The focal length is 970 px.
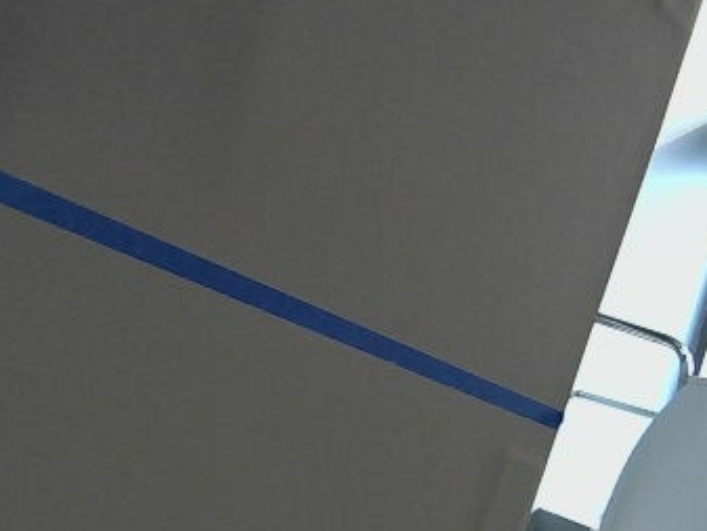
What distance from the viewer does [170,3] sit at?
1.164ft

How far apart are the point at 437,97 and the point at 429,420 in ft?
0.482

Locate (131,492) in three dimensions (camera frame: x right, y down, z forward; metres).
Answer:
(-0.085, 0.086, 0.361)

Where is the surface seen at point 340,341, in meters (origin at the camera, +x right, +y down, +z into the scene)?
(-0.005, 0.033, 0.415)

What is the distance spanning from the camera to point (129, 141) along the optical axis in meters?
0.349

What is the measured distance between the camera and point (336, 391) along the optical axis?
417 millimetres

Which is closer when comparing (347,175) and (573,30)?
(347,175)

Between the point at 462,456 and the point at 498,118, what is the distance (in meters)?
0.161

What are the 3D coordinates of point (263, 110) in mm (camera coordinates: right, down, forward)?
(-35, -60, 382)

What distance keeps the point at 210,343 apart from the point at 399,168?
11.6cm

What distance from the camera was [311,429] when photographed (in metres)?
0.410

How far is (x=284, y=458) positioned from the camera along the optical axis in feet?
1.323

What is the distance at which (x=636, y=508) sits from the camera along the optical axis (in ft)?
3.639

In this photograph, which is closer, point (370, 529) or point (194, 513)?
point (194, 513)

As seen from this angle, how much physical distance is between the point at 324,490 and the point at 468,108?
0.600ft

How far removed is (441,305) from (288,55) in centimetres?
13.5

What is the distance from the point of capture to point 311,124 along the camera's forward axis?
39.6 centimetres

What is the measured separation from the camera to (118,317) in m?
0.352

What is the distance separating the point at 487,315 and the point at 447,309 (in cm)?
2.6

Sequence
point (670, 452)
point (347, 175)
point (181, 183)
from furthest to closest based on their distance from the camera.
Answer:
1. point (670, 452)
2. point (347, 175)
3. point (181, 183)

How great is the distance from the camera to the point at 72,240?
340mm

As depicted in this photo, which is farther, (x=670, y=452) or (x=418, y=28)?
(x=670, y=452)

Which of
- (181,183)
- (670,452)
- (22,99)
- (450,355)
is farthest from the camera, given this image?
(670,452)
